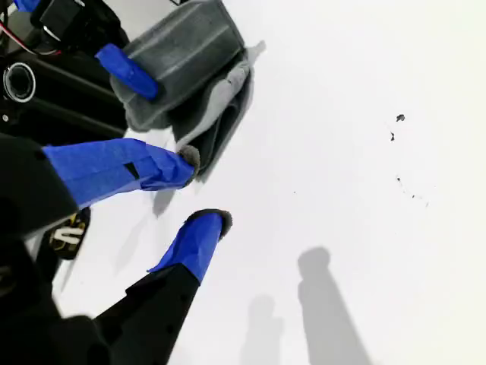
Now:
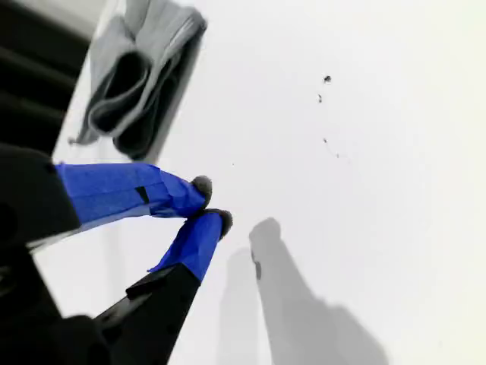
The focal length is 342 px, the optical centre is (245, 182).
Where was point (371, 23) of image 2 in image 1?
[453, 64]
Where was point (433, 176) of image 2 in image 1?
out of view
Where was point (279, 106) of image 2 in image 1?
[344, 139]
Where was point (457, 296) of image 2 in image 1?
out of view
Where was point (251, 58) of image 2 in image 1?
[316, 90]
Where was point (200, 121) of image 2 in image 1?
[257, 148]
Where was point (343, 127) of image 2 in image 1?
[419, 167]
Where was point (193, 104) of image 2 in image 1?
[250, 131]
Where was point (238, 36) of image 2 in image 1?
[303, 69]
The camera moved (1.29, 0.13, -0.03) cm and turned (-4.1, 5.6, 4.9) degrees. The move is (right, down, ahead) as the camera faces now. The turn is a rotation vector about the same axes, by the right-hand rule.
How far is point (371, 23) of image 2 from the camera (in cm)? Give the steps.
Same point in image 1: (453, 64)
Lens distortion: small
Corrected for the turn = (453, 64) rotated by (4.1, -5.6, -4.9) degrees = (403, 27)
Shift in x = 403 - 371 = 32 px
Pixels from centre = 403 - 245 = 158 px
Depth = (focal length * move right - pixels from centre * move ahead) / shift = (342 * 1.29 - 158 * (-0.03)) / 32 = (441.18 - (-4.74)) / 32 = 445.92 / 32 = 13.9 cm
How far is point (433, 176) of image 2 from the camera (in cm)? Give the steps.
Same point in image 1: out of view, so can't triangulate
Depth: about 10.4 cm
